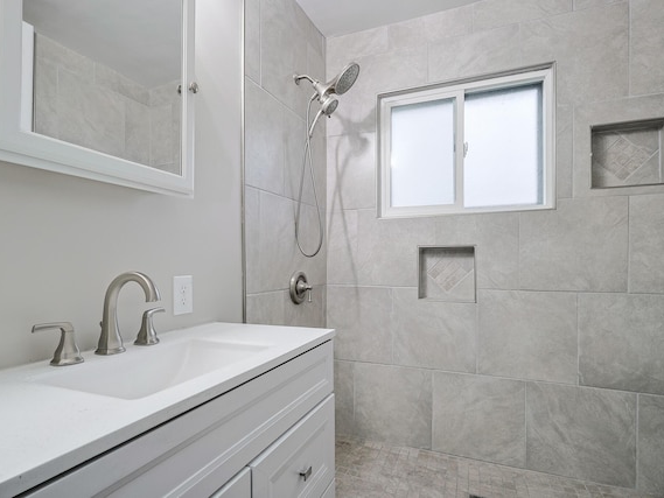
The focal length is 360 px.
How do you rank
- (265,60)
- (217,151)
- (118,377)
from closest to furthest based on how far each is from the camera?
(118,377) → (217,151) → (265,60)

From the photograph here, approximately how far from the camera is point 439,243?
6.38ft

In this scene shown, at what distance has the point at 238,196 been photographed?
1422 millimetres

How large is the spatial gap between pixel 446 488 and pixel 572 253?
122cm

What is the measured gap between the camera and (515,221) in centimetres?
181

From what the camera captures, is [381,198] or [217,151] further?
[381,198]

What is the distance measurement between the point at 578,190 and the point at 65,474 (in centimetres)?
202

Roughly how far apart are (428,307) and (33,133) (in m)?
1.77

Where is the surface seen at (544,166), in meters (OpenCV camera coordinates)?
(1.06, -0.41, 1.84)

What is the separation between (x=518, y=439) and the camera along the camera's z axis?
1.79 metres

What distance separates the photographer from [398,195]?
7.04 feet

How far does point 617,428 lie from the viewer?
1654 mm

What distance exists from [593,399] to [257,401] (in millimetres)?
1694

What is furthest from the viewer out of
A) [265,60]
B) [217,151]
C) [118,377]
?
[265,60]

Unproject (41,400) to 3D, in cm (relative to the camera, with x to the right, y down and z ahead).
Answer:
(-45, 24, 55)

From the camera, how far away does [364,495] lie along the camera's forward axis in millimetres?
1609

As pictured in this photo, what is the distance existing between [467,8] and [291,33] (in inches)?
36.5

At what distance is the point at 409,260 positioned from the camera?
200cm

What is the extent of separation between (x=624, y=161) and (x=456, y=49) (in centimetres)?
98

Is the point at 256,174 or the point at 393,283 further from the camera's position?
the point at 393,283

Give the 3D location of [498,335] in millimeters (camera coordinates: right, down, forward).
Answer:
(835, 433, 1830)

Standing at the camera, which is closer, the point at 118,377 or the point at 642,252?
the point at 118,377

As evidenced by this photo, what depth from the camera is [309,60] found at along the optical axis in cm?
200
